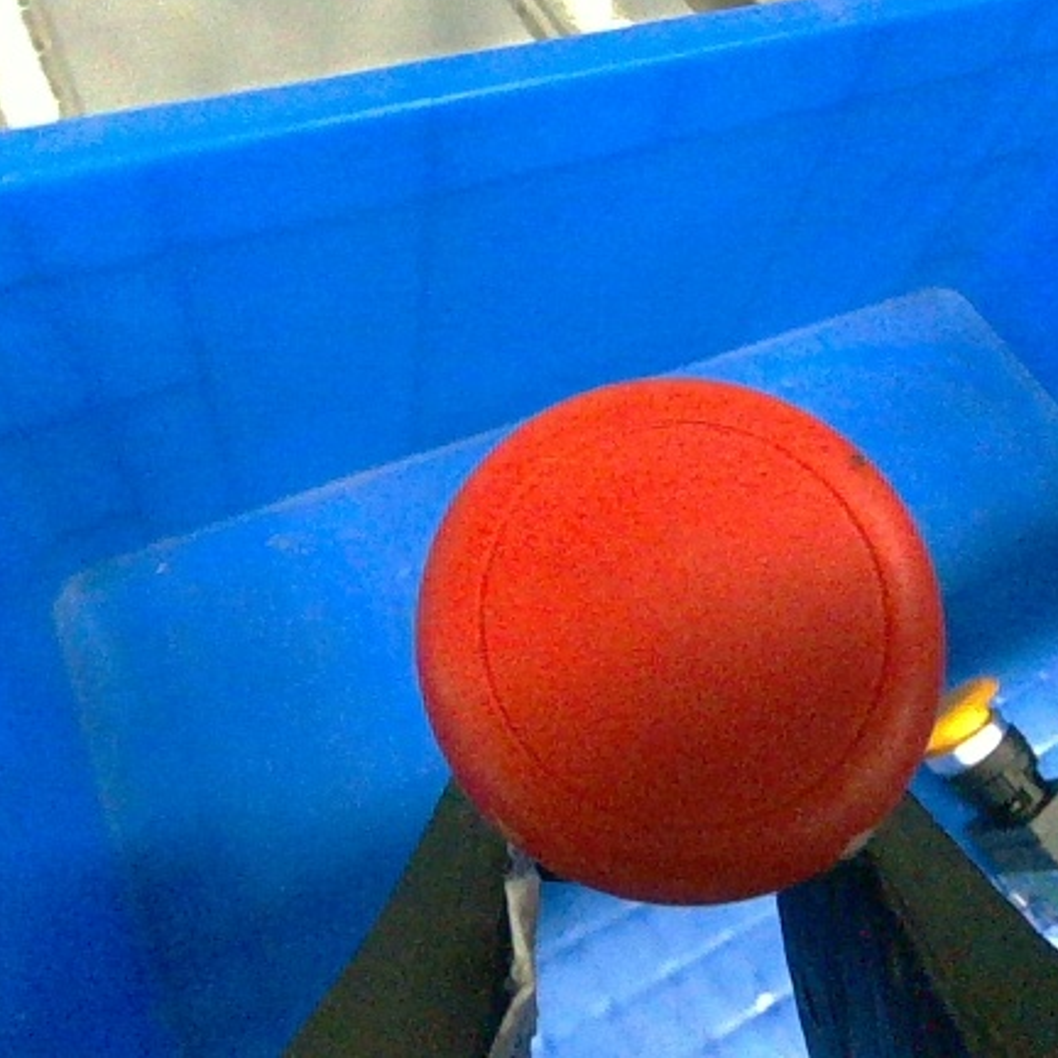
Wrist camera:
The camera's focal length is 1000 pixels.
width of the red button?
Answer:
About 36 mm
